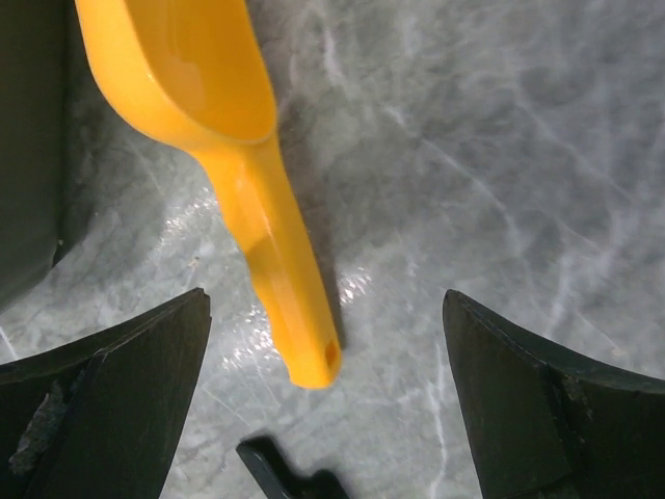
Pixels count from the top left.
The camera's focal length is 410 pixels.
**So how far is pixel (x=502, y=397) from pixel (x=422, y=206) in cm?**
9.6 cm

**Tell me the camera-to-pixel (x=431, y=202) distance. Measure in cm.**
17.3 cm

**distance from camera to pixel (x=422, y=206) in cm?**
17.4 cm

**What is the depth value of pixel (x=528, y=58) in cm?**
15.2 cm

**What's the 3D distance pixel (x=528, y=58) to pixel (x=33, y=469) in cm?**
18.3 cm

